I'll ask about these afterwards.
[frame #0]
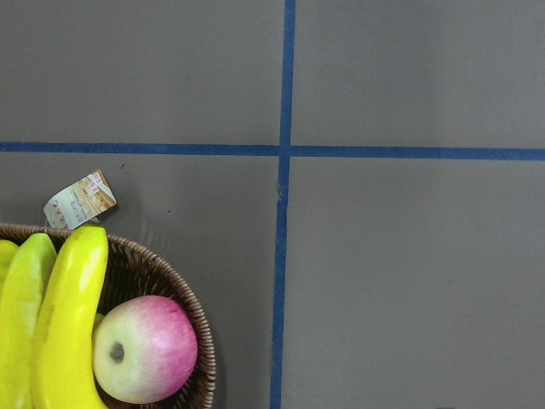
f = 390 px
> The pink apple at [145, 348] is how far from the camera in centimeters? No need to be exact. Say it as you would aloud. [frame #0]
Twenty-nine centimetres
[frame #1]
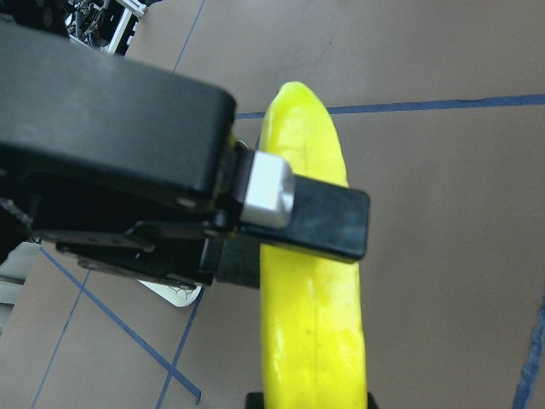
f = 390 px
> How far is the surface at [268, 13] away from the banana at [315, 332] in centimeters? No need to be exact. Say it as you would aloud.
Seventy-one centimetres
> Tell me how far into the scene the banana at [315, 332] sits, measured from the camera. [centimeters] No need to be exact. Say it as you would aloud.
Twelve centimetres
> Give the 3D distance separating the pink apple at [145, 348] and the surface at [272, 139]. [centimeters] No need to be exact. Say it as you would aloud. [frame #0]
Twenty-one centimetres
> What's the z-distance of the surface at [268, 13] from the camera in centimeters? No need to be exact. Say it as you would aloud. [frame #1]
Seventy-one centimetres
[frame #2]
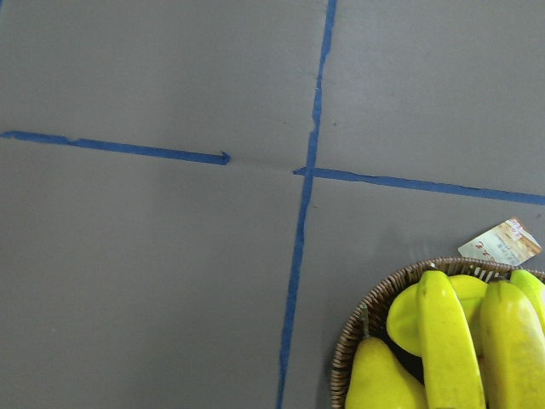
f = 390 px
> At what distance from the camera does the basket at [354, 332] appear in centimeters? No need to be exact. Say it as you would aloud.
Thirty-five centimetres
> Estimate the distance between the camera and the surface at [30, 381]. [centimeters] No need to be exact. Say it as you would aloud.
Thirty-nine centimetres
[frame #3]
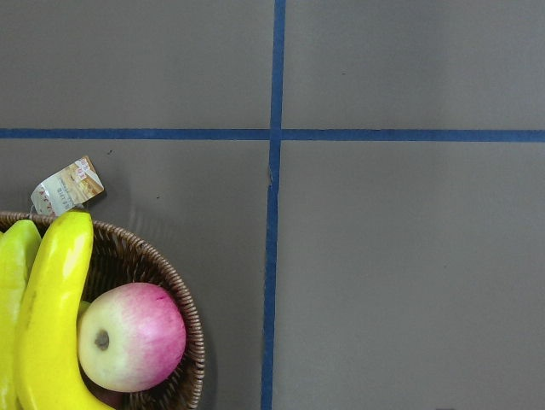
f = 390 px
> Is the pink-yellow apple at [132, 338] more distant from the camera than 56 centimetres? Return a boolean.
False
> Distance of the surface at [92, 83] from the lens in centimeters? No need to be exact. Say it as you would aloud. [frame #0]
Thirty-nine centimetres
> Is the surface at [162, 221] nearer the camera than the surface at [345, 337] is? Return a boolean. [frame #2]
False
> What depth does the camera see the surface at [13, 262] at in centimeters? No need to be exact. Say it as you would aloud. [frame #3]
Thirty centimetres
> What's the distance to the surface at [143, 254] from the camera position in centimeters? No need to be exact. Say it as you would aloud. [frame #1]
Sixteen centimetres
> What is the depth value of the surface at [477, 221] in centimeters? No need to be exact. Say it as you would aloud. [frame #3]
Thirty-three centimetres
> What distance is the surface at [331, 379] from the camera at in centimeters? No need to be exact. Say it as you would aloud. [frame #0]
Thirty-five centimetres
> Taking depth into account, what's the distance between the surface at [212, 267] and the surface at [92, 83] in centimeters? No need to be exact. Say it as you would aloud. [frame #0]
Twenty-two centimetres
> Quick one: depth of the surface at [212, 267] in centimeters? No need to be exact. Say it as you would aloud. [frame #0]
Thirty-seven centimetres
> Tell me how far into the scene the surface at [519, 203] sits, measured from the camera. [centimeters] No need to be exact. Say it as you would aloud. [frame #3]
Thirty-three centimetres
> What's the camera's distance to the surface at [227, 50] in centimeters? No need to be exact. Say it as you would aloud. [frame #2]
Forty-five centimetres
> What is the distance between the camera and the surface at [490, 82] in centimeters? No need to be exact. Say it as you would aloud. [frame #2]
Forty-four centimetres
